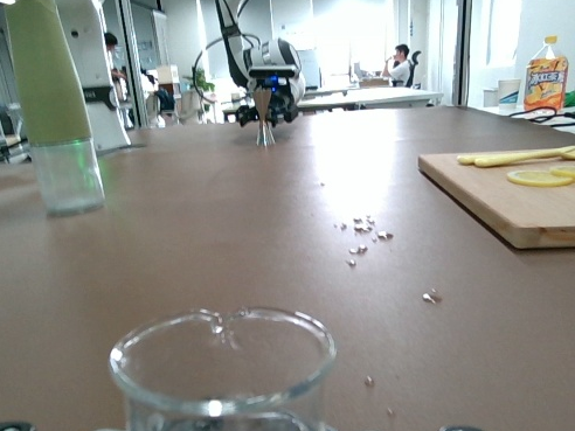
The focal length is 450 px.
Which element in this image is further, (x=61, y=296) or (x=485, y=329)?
(x=61, y=296)

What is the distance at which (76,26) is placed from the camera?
938 mm

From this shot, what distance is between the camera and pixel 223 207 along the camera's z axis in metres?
0.511

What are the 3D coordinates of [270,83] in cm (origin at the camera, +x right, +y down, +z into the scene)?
(-4.0, -30.6, 106.8)

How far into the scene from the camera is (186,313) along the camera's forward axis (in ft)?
0.887

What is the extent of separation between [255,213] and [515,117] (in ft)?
3.096

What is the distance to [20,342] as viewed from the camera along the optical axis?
0.249m

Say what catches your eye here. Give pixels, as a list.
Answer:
- clear glass beaker (223, 414)

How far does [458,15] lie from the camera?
1.505 m

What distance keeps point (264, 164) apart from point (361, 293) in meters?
0.509

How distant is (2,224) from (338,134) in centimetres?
73.7

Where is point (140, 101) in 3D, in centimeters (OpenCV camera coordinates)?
(-55.1, -42.9, 170.7)

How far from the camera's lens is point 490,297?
0.267m

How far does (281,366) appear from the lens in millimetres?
141

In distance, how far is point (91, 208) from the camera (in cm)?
53.9

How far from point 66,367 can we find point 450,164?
48.1cm

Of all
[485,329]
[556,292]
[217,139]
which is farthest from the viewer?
[217,139]

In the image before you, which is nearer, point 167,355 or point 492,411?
point 167,355
